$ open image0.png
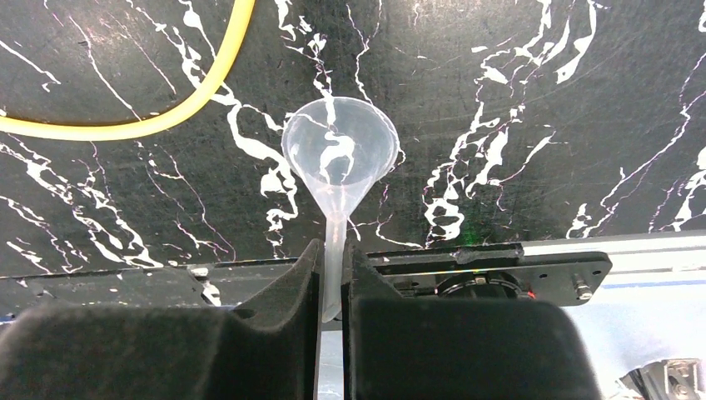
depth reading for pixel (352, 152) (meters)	0.18
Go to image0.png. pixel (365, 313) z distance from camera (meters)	0.03
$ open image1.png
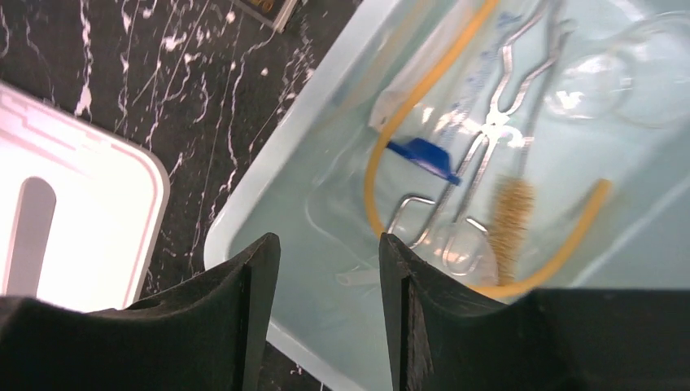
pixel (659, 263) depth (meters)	0.26
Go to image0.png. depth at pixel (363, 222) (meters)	0.25
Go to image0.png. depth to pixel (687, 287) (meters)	0.31
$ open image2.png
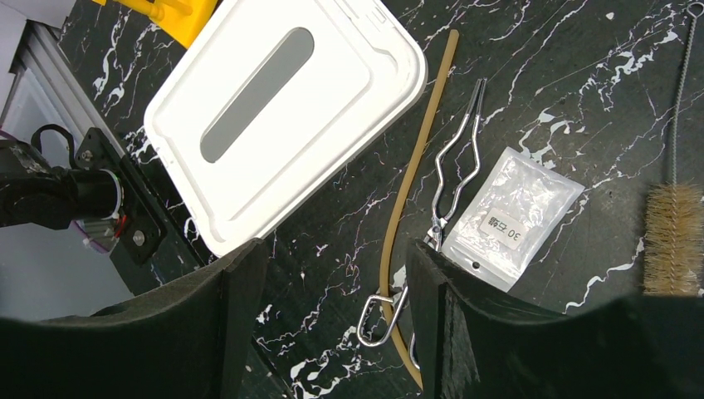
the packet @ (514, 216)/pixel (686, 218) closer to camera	pixel (686, 218)
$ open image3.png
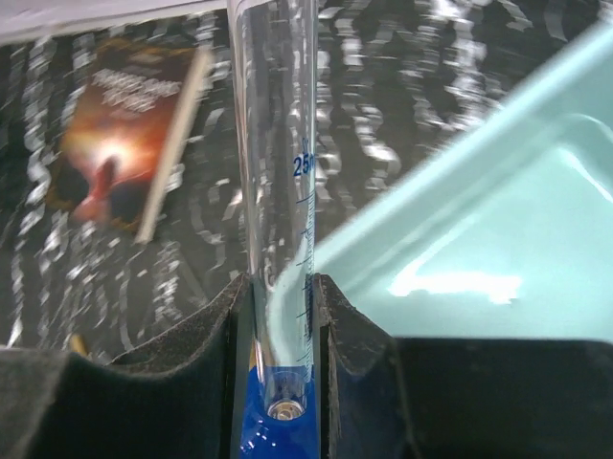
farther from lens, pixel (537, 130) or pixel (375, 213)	pixel (537, 130)
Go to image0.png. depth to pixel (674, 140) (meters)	0.20
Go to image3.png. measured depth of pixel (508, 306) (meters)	0.34
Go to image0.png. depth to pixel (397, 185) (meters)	0.22
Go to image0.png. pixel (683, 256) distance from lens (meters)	0.27
